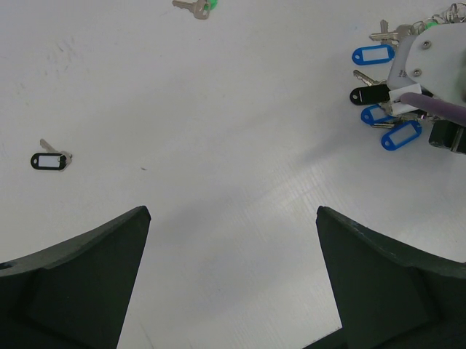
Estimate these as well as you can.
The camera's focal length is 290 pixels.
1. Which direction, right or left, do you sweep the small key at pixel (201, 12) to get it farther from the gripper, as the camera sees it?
left
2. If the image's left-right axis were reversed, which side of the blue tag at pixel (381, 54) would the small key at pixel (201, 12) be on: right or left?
right
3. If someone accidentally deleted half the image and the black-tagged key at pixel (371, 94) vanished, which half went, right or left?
right
